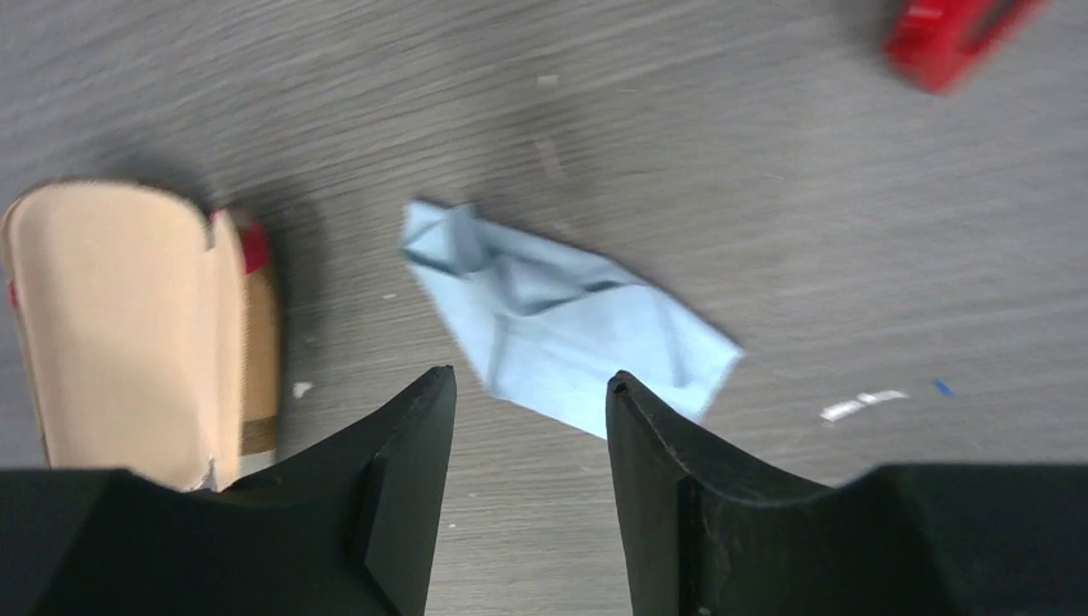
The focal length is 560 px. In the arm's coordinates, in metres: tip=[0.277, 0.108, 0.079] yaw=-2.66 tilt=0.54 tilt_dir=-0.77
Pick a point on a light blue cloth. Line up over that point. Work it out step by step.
Light blue cloth: at (557, 321)
Spot straight below the gripper: (556, 312)
Gap right in the picture ≈ 0.000 m
Gap up in the picture ≈ -0.004 m
Picture right, in the arm's axes = (cos(yaw), sin(yaw)) = (cos(-2.66), sin(-2.66)) = (-0.886, -0.463)
Picture up, in the arm's axes = (-sin(yaw), cos(yaw)) = (0.463, -0.886)
Move = gap right × picture right + gap up × picture up = 0.000 × (-0.886, -0.463) + (-0.004) × (0.463, -0.886) = (-0.002, 0.004) m
New position = tip + move = (0.277, 0.108) + (-0.002, 0.004) = (0.275, 0.112) m
Length of the move = √((-0.002)² + 0.004²) = 0.004 m
Lined up before moving (within 0.02 m)? 0.004 < 0.02, so yes
